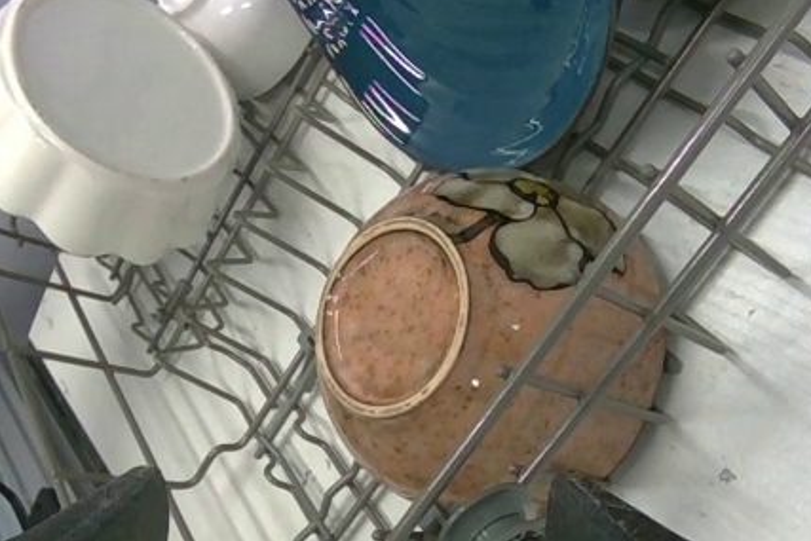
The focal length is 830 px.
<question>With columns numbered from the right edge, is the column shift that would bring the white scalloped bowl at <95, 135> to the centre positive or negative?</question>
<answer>negative</answer>
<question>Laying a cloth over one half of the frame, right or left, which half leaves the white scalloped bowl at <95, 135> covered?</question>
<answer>left</answer>
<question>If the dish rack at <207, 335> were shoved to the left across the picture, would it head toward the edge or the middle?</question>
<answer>the edge</answer>
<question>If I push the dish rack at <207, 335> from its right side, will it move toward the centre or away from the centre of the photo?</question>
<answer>away from the centre</answer>
